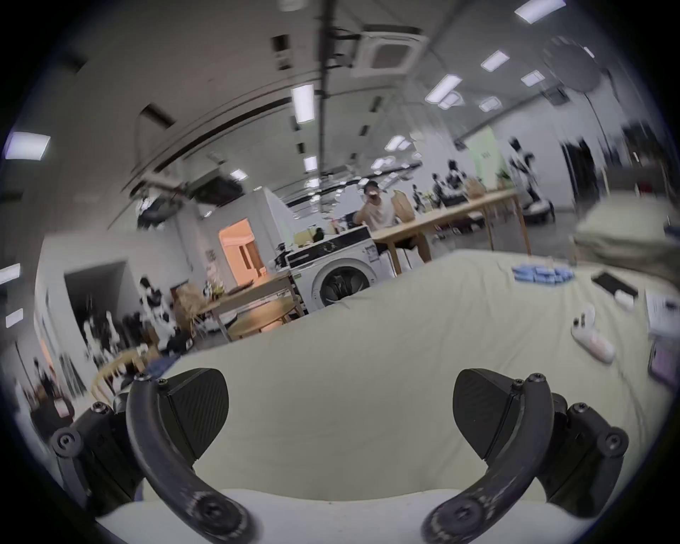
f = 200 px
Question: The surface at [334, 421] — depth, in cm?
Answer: About 28.1 cm.

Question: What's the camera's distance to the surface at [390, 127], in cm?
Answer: About 503.1 cm.

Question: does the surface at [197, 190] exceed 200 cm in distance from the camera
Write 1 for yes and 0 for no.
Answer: 1

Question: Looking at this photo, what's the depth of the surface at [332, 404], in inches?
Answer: About 12.7 in.

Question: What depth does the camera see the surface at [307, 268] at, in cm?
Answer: About 129.1 cm.

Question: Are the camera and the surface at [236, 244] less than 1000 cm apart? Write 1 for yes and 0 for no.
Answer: 1

